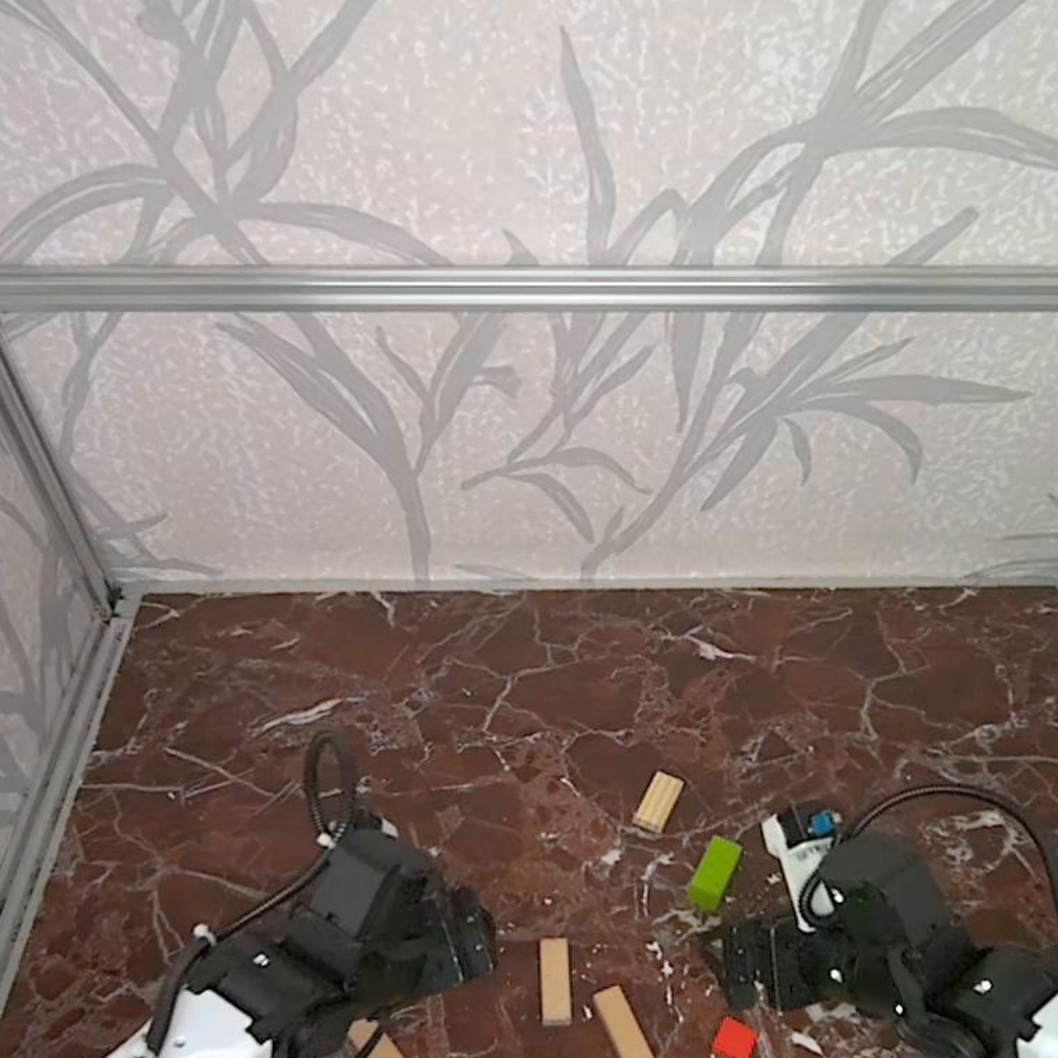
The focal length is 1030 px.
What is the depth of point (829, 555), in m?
1.27
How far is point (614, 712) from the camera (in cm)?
112.8
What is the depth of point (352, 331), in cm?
102.9
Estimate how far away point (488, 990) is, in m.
0.93
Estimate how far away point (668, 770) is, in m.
1.07
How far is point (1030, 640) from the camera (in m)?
1.19
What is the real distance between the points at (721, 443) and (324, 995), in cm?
77.1
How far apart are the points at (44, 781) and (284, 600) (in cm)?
33.3
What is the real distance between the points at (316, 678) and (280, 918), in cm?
53.7
